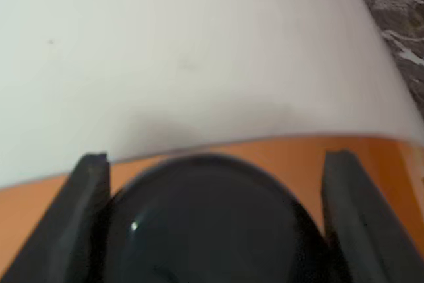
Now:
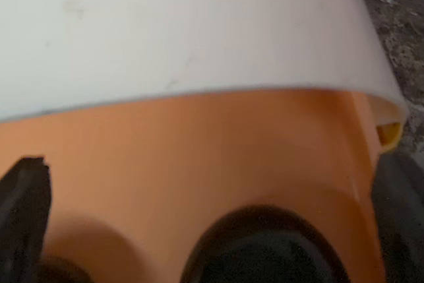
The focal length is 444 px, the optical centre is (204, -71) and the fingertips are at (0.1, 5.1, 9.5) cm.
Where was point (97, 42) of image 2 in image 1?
[202, 95]
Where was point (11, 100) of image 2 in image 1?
[139, 143]
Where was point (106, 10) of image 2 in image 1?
[213, 67]
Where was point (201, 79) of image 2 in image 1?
[296, 125]
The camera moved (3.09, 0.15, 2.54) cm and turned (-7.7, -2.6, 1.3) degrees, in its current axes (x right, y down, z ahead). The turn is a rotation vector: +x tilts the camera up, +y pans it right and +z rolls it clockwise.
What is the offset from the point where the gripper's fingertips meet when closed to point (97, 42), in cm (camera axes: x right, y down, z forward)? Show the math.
Same point in image 1: (202, 95)
Lens distortion: small
Without the rotation = (202, 95) rotated by (7.7, 2.6, -1.3) degrees = (225, 30)
Shift in x = 225 − 97 = 128 px
Pixels from centre = 225 − 204 = 21 px
Depth = (focal length × move right − pixels from centre × move ahead) ÷ shift = (444 × 3.09 − 21 × 2.54) ÷ 128 = (1371.96 − 53.34) ÷ 128 = 1318.62 ÷ 128 = 10.3 cm
Right of the camera = (x − centre x) × depth ÷ focal length = (97 − 204) × 10.3 ÷ 444 = -2.5 cm
Down from the camera = (y − centre y) × depth ÷ focal length = (42 − (-71)) × 10.3 ÷ 444 = 2.6 cm
From the fingertips = (right, down, depth) − fingertips = (-2.5, 2.6, 10.3) − (0.1, 5.1, 9.5) = (-2.6, -2.5, 0.8) cm
Between the fingers? no
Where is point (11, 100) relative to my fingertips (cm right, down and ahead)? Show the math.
Same point in image 1: (139, 143)
Lens distortion: small
Without the rotation = (139, 143) rotated by (7.7, 2.6, -1.3) degrees = (166, 74)
Shift in x = 166 − 11 = 155 px
Pixels from centre = 166 − 204 = -38 px
Depth = (focal length × move right − pixels from centre × move ahead) ÷ shift = (444 × 3.09 − (-38) × 2.54) ÷ 155 = (1371.96 − (-96.52)) ÷ 155 = 1468.48 ÷ 155 = 9.5 cm
Right of the camera ≈ -4.1 cm
Down from the camera ≈ 3.4 cm
From the fingertips = (right, down, depth) − fingertips = (-4.1, 3.4, 9.5) − (0.1, 5.1, 9.5) = (-4.2, -1.7, 0.0) cm
Between the fingers? maybe
